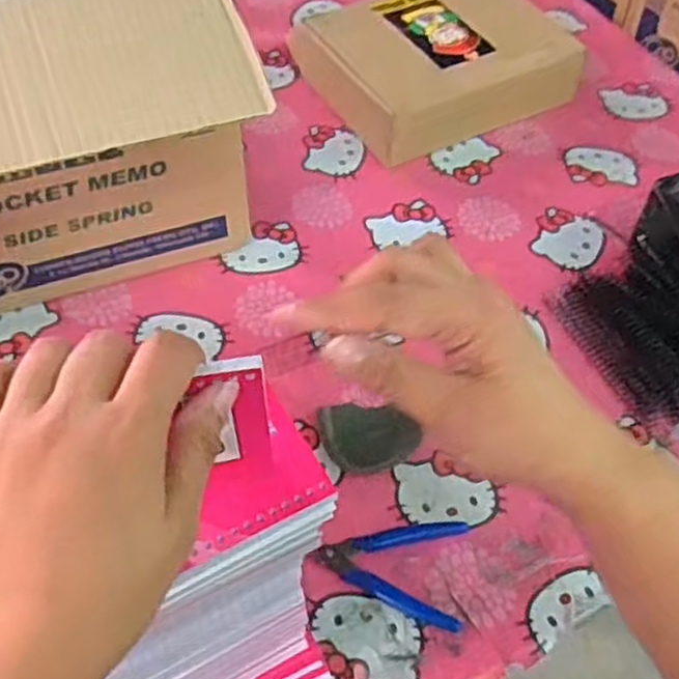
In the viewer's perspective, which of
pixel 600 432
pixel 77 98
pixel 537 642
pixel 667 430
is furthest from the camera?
pixel 667 430

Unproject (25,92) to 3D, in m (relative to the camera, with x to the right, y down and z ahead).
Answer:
(-0.198, -0.156, 0.516)

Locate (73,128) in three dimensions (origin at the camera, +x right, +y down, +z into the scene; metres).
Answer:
(-0.166, -0.132, 0.508)

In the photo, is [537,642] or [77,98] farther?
[537,642]

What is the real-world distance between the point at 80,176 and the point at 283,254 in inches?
8.20

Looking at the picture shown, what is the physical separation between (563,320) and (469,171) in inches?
8.78

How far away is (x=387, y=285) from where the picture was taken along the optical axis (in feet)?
1.074

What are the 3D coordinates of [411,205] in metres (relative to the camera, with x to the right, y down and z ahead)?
(0.075, -0.141, 0.843)

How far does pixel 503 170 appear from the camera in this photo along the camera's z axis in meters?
0.881

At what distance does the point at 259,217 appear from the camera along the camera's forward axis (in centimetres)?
83.0

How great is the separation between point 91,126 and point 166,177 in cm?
19.6

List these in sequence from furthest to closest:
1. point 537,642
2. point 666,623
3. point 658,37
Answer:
1. point 658,37
2. point 537,642
3. point 666,623

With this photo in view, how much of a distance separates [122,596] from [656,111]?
0.895 m

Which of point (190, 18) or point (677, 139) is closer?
point (190, 18)

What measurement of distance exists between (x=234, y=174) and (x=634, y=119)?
505 millimetres

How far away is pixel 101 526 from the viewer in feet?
0.834

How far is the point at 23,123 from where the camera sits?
507 millimetres

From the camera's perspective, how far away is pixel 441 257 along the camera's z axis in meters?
0.346

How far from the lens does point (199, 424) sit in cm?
29.7

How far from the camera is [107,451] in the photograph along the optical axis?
0.853 ft

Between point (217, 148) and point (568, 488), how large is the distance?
1.616ft

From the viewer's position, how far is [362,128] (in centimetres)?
89.0

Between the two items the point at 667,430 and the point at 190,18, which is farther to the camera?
the point at 667,430
